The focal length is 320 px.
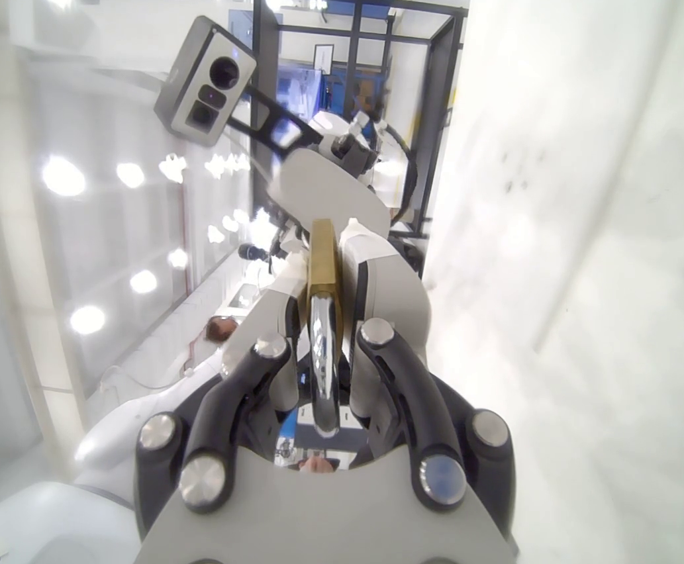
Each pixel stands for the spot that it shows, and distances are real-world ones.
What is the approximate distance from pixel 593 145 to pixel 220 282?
594.4 centimetres

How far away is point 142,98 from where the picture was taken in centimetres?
341.1

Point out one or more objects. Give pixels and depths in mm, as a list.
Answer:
- brass padlock (322, 255): 113 mm

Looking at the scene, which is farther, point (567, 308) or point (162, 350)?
point (162, 350)

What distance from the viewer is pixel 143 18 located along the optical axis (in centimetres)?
247.9

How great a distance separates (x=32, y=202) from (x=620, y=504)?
3.17 meters

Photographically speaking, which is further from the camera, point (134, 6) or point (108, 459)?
point (134, 6)

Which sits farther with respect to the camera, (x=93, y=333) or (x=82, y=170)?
(x=93, y=333)

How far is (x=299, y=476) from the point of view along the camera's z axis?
0.06 m

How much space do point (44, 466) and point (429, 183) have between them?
4.18 m

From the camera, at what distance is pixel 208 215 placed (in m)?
5.31

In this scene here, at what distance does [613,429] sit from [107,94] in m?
4.18

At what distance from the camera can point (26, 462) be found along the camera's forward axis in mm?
2677

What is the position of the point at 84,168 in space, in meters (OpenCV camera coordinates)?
(-2.444, -1.074, 2.798)

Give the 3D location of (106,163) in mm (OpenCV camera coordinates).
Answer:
(-2426, -1217, 3066)

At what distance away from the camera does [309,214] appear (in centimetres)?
19.8

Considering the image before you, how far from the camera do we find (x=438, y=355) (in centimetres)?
44.9

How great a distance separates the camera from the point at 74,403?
269.8 cm
